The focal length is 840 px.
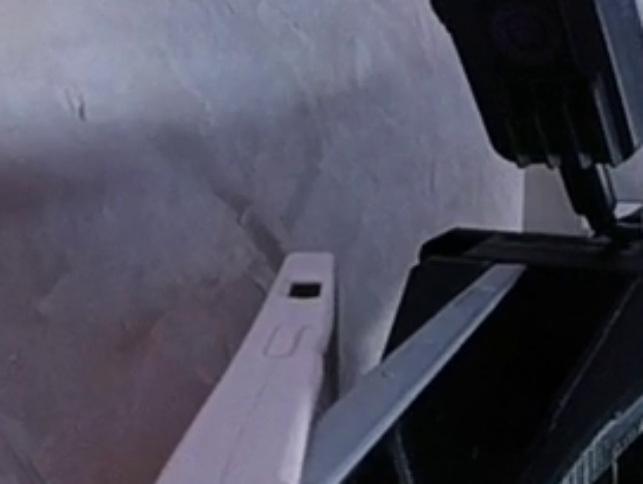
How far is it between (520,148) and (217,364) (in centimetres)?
8.3

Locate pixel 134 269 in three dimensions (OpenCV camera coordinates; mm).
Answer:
(-39, 6, 172)

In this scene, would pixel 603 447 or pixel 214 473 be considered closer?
pixel 214 473

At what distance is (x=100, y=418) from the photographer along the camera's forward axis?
0.154m

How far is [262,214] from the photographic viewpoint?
0.719 feet

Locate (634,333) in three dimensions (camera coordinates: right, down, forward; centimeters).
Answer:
(5.9, 1.8, 15.1)

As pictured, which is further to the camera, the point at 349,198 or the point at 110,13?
the point at 349,198

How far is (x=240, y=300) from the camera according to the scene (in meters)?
0.203

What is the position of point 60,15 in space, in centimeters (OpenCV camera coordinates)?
(-5.4, -4.7, 16.4)

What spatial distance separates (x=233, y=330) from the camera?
0.651 feet

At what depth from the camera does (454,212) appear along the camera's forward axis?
358mm

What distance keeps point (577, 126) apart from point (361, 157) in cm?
12.3

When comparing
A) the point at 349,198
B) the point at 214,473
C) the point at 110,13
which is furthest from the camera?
the point at 349,198

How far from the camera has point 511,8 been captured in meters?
0.156

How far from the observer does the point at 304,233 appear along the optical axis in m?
0.237

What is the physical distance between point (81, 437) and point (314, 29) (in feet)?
0.543

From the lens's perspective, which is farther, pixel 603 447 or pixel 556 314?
pixel 556 314

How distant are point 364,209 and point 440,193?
76 millimetres

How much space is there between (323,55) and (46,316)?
0.155m

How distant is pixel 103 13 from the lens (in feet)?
0.579

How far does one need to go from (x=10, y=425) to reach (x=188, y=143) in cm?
8.5

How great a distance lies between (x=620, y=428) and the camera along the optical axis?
0.441ft

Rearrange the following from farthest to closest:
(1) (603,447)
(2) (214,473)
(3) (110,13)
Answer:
1. (3) (110,13)
2. (1) (603,447)
3. (2) (214,473)
